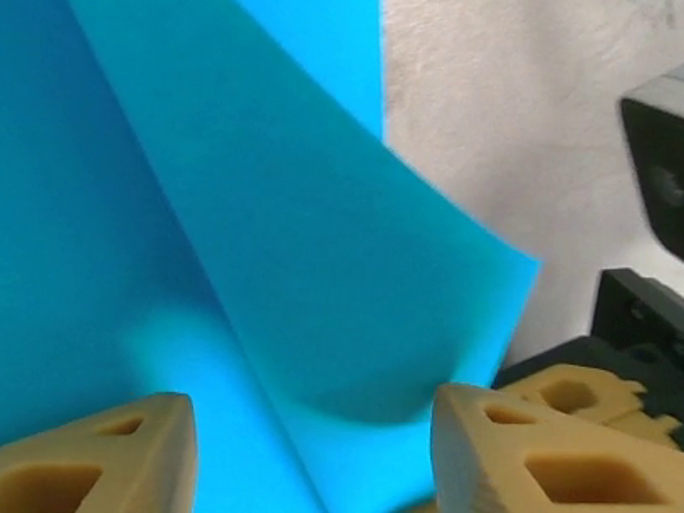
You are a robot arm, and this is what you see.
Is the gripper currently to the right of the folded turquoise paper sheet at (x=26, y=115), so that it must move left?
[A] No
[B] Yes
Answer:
[B] Yes
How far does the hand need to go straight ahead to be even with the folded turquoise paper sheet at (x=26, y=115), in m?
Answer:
0.009 meters
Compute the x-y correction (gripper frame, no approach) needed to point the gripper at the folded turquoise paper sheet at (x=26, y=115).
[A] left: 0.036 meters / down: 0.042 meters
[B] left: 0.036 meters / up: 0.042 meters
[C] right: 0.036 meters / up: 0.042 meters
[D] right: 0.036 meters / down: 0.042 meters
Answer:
[B] left: 0.036 meters / up: 0.042 meters
